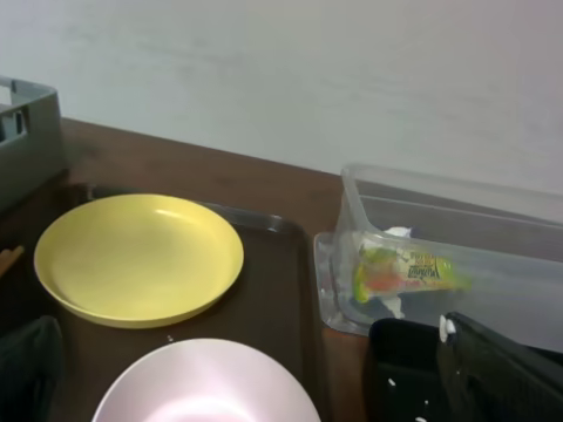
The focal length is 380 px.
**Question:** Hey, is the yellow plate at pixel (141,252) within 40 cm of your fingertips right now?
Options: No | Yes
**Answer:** Yes

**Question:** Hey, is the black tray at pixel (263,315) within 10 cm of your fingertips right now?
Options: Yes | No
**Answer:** No

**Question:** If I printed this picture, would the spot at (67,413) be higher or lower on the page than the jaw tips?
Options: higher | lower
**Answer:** lower

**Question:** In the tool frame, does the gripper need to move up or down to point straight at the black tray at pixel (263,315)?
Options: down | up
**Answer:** down

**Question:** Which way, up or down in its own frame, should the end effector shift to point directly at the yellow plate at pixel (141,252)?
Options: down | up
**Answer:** down

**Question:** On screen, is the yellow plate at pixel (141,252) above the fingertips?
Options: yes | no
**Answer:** yes

